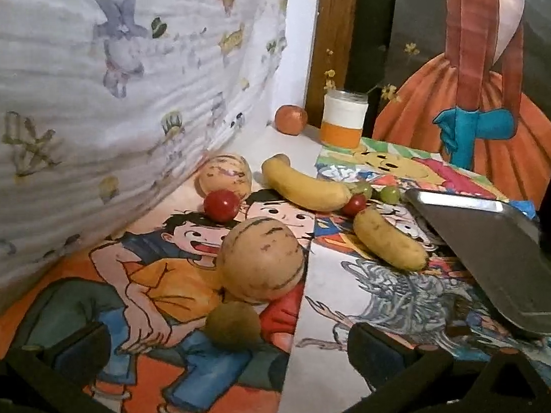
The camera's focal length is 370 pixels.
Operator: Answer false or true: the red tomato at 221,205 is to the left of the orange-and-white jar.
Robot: true
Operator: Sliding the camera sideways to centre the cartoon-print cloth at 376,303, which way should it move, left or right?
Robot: right
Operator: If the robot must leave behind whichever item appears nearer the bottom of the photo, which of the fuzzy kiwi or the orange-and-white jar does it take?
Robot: the orange-and-white jar
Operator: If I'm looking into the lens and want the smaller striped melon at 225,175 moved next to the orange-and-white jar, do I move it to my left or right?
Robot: left
